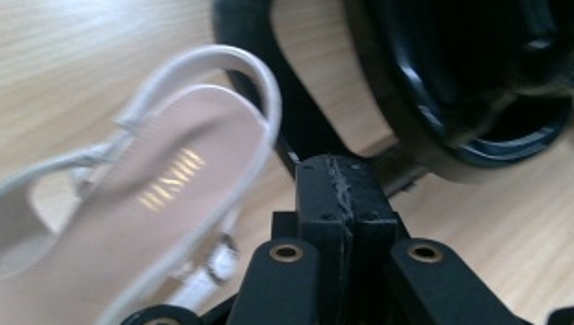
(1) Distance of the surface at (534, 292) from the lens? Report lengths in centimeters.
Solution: around 26.8 centimeters
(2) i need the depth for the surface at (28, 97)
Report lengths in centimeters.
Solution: around 21.5 centimeters
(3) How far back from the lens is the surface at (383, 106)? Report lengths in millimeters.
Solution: around 151 millimeters
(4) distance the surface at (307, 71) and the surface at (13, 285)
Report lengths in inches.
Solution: around 8.2 inches
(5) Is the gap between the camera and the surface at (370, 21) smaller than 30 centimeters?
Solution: yes
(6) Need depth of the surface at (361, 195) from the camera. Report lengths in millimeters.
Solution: around 92 millimeters
